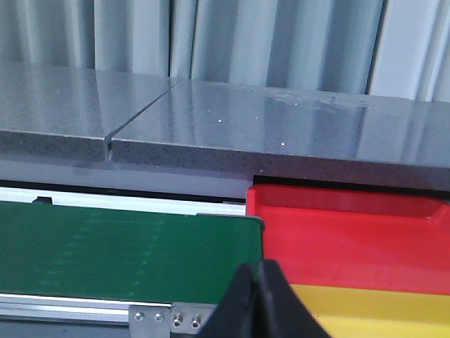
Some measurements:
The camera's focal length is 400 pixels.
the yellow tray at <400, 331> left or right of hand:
right
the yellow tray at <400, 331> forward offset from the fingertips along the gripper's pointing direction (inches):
9
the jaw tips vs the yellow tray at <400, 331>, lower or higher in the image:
higher
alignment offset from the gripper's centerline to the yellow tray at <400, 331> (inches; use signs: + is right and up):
6, -8
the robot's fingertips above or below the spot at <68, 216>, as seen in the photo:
below
